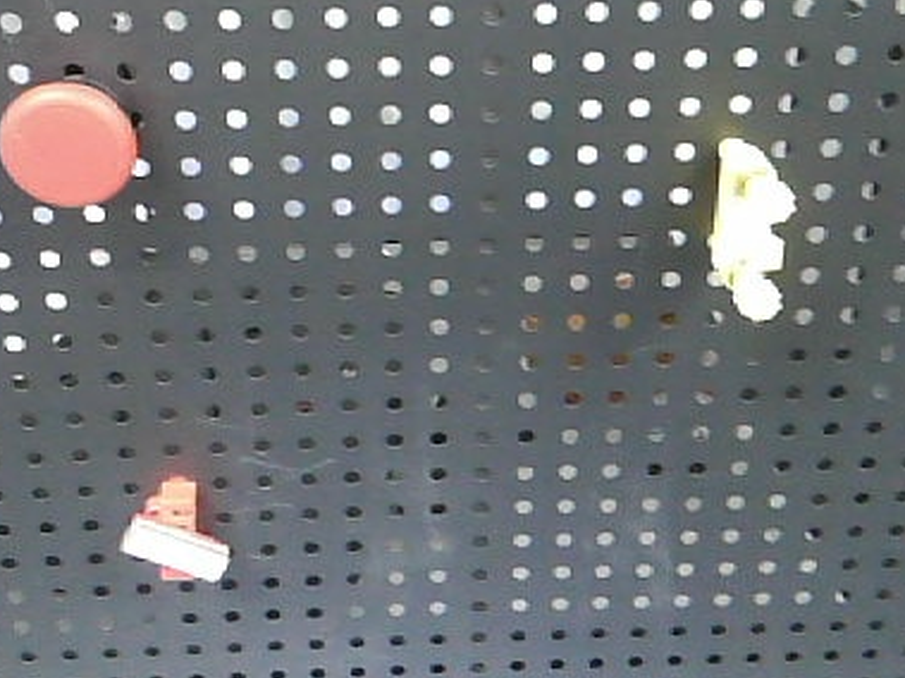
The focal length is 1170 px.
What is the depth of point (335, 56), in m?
0.36
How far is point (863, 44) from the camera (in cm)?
36.7
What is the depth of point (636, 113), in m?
0.37
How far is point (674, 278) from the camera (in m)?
0.40
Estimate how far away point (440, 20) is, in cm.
35.3
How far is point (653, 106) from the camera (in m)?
0.37
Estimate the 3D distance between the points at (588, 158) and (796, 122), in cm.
6.7
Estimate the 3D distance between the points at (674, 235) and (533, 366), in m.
0.07
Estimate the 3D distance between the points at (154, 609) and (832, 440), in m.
0.26
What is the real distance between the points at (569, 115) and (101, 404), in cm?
18.8
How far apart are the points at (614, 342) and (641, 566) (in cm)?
10.3
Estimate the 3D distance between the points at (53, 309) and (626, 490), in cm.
21.5
